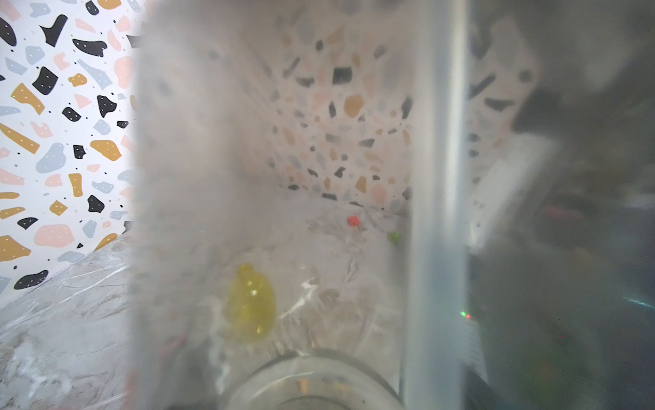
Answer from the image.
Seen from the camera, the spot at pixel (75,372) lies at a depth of 0.347 m.
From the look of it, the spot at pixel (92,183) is 0.533 m from the camera.
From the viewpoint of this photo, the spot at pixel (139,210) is 0.485 m away.
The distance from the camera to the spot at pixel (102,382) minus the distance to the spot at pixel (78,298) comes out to -0.103 m.
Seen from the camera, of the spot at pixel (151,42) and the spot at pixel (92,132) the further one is the spot at pixel (92,132).
